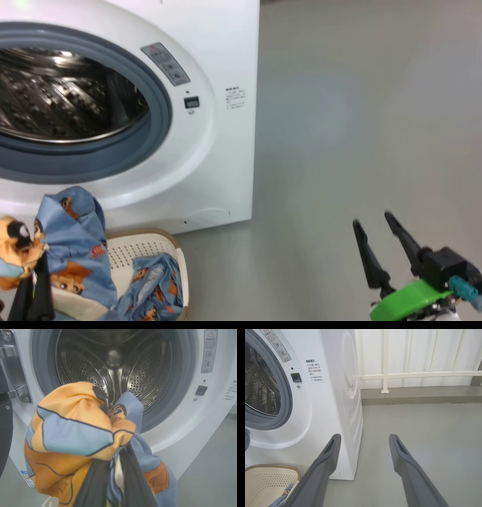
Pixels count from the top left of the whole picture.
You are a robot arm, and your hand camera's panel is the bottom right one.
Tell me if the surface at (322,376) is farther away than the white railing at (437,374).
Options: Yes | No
No
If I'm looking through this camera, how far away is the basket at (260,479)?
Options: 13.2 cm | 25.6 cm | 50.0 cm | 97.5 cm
50.0 cm
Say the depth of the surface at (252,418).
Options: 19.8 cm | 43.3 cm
43.3 cm
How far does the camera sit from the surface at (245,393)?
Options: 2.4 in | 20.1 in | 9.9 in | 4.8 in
20.1 in
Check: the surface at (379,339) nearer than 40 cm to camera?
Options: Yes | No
No
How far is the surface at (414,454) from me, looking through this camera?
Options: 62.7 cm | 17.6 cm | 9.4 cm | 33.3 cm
62.7 cm
